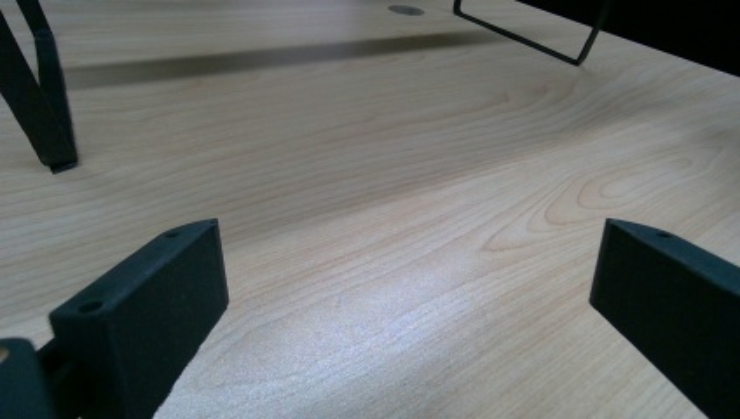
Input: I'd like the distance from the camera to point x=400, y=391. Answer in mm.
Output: About 95 mm.
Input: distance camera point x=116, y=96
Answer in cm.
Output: I'd estimate 19.8 cm.
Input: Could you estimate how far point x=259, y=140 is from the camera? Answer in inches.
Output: Close to 7.1 in.
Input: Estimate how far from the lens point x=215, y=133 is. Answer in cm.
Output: Point x=215, y=133 sits about 18.0 cm away.
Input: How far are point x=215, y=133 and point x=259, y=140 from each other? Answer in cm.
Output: It's about 2.1 cm.
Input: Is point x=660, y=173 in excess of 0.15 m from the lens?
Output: yes
